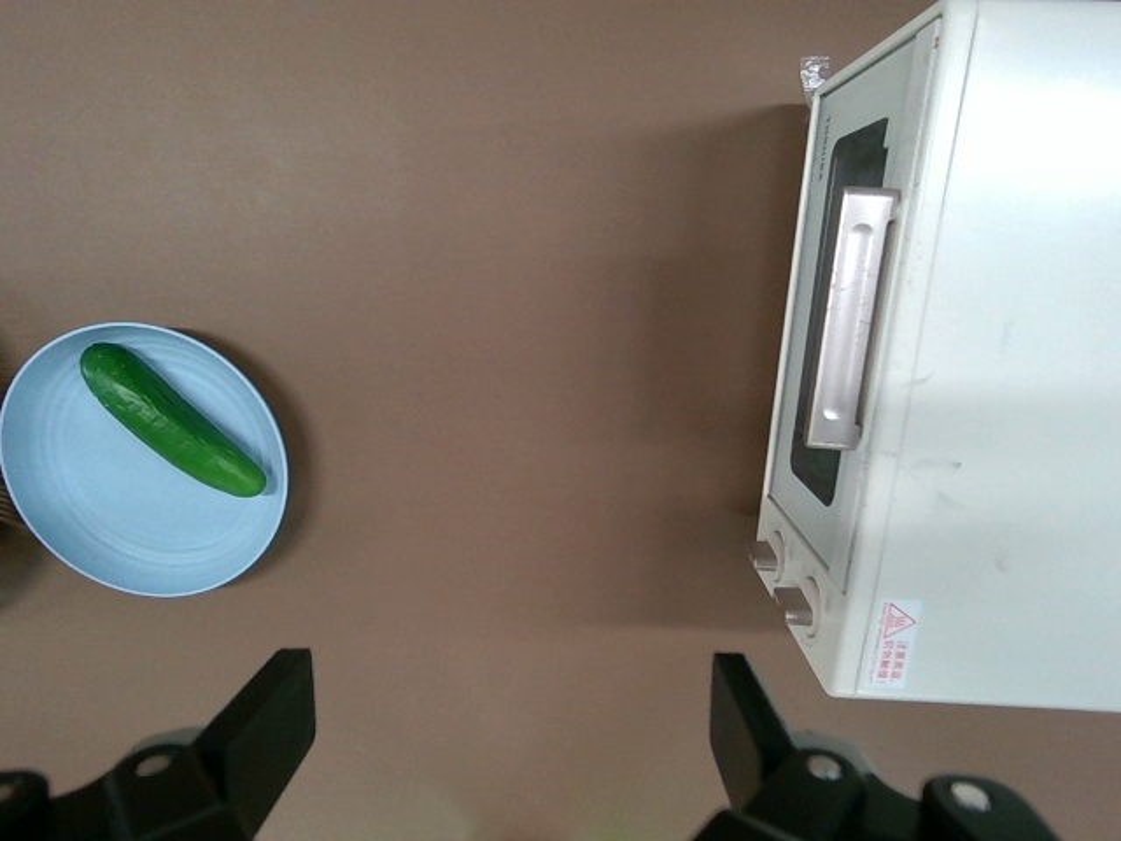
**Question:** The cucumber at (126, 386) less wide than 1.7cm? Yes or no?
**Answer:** No.

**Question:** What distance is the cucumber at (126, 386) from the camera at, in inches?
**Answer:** It's roughly 19.5in from the lens.

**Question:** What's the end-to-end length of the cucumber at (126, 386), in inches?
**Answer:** 6.2in.

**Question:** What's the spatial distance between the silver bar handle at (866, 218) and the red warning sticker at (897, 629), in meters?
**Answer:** They're about 0.219m apart.

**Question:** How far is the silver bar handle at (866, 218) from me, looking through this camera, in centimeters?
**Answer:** I'd estimate 32.9cm.

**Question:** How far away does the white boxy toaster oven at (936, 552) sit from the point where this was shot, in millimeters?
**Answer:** 353mm, roughly.

